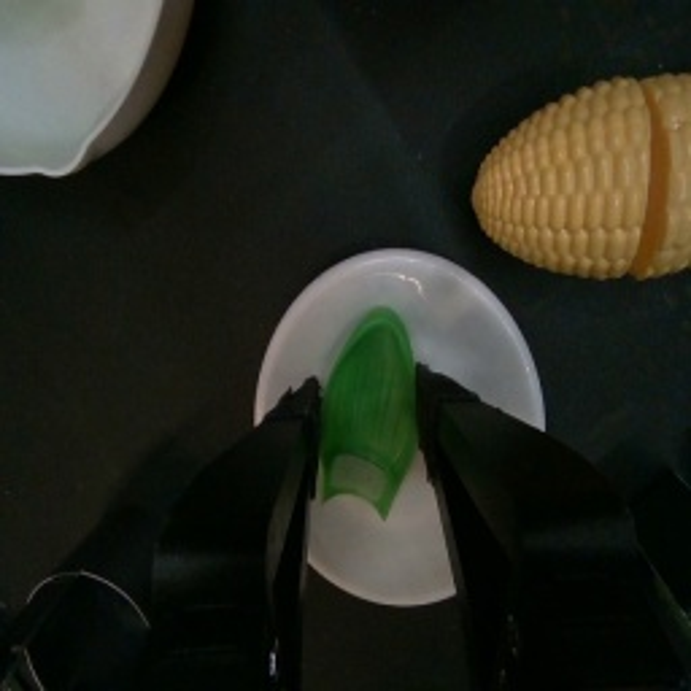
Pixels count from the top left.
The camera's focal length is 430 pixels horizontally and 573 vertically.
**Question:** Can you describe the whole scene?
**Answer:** Two black gripper fingers are closed around a green, leaf-like plastic piece above a round white dish. A yellow toy corn cob with a gap across it lies at the upper right, and part of another white container shows at the upper left. Everything sits on a dark surface in dim light.

**Question:** Depth difference? the surface at (79, 317) vs. the corn husk @ (371, 392). [cm] No need to be exact.
**Answer:** 3

**Question:** Could you work out the distance between the corn husk @ (371, 392) and the white bowl @ (71, 68) in cm? No need to be exact.
**Answer:** 14

**Question:** Say the depth of the white bowl @ (71, 68). [cm] No need to be exact.
**Answer:** 15

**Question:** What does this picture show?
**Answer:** A black gripper holds a green plastic piece over a round white dish, with a yellow toy corn cob nearby on a dark surface.

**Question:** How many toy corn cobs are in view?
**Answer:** Just one

**Question:** Is the surface at (408, 614) less than 10 centimeters out from the lens? (yes/no)
**Answer:** No

